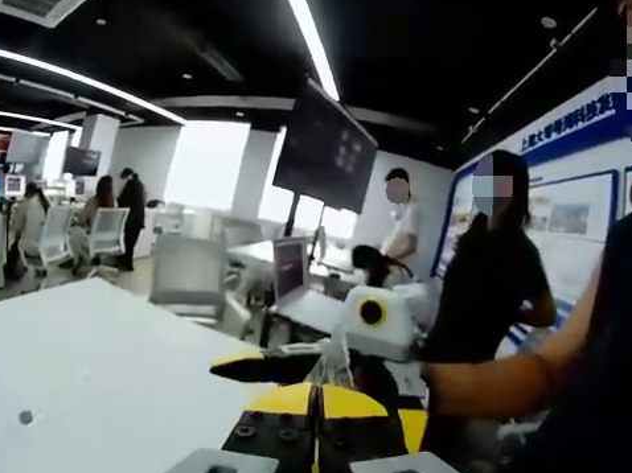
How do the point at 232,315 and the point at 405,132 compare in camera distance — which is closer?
the point at 232,315

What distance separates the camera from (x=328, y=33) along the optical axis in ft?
6.616

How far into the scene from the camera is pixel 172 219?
3.836 meters

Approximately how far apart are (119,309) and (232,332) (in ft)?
2.224

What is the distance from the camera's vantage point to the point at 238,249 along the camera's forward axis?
226.7 cm

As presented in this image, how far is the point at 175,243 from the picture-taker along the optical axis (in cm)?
146.5

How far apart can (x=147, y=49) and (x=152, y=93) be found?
1.482m

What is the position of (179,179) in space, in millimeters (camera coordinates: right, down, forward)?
(-2515, -1086, 4656)

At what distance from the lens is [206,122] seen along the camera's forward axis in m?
4.600

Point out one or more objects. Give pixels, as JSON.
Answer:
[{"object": "white tabletop", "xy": [39, 385]}]

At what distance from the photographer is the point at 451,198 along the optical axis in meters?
3.787

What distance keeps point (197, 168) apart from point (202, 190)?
0.445 meters

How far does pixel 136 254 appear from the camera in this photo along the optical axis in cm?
340.0

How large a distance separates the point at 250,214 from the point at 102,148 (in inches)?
142.66

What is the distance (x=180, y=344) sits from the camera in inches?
27.93

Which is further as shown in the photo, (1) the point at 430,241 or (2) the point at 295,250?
(1) the point at 430,241

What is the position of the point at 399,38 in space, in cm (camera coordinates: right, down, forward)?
(70.8, -170.4, 187.7)

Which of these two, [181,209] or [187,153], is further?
[187,153]
